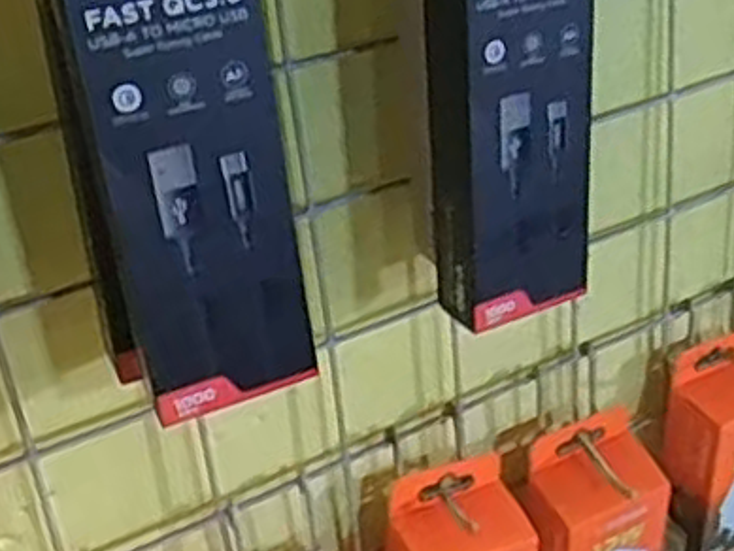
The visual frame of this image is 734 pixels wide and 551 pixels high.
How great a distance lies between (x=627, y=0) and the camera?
0.443 m

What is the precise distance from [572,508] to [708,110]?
192 mm

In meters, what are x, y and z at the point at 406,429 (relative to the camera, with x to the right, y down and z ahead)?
(0.018, 0.068, 0.479)

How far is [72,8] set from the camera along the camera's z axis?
27.0 cm

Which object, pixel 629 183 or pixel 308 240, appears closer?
pixel 308 240

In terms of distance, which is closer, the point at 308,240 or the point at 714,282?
the point at 308,240

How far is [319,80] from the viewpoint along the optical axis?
38.2cm

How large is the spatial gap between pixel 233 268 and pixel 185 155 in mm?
38

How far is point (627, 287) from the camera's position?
51.0cm

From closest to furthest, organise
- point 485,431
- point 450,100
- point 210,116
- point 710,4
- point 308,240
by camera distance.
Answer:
point 210,116 → point 450,100 → point 308,240 → point 710,4 → point 485,431

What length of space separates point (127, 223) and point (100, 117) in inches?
1.25

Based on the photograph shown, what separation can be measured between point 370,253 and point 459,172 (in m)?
0.086

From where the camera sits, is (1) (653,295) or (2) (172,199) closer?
(2) (172,199)

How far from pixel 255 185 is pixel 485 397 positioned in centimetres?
22.3

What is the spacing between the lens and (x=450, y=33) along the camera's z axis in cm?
33.3

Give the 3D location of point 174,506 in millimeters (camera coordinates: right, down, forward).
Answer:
(-76, 91, 436)

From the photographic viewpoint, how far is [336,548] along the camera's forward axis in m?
0.484

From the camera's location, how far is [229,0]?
0.927 feet

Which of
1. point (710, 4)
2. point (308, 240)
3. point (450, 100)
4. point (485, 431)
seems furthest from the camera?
point (485, 431)

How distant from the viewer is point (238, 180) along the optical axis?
304mm

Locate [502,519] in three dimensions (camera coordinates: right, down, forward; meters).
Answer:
(0.058, 0.104, 0.458)

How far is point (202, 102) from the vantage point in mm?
292

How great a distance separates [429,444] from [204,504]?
4.24 inches
